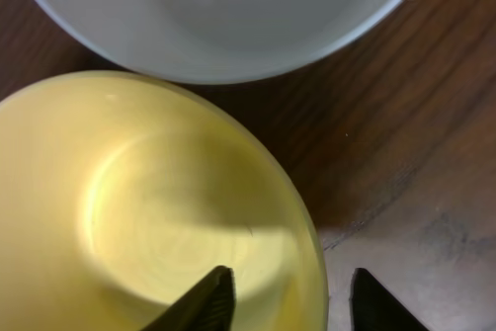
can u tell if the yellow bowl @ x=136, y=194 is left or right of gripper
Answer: left
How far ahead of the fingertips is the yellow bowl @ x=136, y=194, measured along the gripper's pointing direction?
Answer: approx. 2 in
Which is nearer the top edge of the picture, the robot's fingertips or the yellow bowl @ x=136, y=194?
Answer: the yellow bowl @ x=136, y=194
